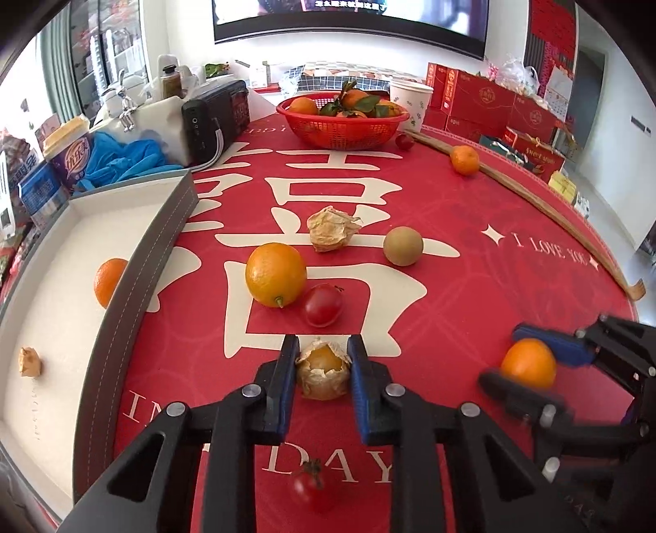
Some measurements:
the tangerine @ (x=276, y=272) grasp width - 3.3 cm
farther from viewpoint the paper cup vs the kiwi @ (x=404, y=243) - the paper cup
